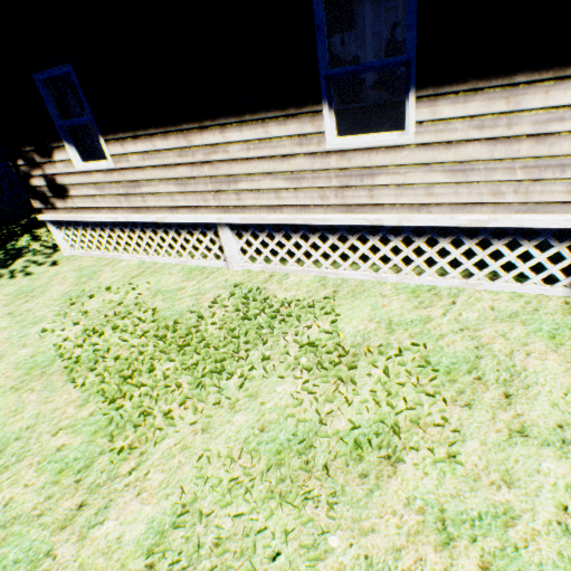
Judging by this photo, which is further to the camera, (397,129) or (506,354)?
(397,129)

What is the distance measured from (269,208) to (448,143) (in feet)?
8.23

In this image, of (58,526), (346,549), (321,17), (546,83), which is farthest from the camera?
(321,17)

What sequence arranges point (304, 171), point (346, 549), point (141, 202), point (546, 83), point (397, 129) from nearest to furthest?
point (346, 549) → point (546, 83) → point (304, 171) → point (141, 202) → point (397, 129)

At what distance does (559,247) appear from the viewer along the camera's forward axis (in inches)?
168

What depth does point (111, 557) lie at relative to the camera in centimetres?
276

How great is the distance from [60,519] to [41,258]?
24.6 ft

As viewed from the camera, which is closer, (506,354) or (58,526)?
(58,526)

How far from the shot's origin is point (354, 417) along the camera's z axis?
3.52 meters

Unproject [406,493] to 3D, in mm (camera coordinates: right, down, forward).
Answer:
(955, 1658, 2855)

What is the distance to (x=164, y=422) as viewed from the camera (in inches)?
148

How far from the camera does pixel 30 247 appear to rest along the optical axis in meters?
9.60

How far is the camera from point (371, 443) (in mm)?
3193

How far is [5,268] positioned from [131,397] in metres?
6.97

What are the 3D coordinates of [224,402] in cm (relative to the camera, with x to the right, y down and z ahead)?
(-69, 130, 392)

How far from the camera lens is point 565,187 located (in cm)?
385

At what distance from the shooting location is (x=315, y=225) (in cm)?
541

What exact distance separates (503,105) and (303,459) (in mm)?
3949

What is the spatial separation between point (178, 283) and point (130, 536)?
4.21 meters

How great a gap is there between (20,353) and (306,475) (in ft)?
16.1

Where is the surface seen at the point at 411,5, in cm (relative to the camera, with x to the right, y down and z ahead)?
(120, -268, 353)

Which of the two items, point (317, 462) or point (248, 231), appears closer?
point (317, 462)

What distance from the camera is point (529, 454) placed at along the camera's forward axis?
2976mm
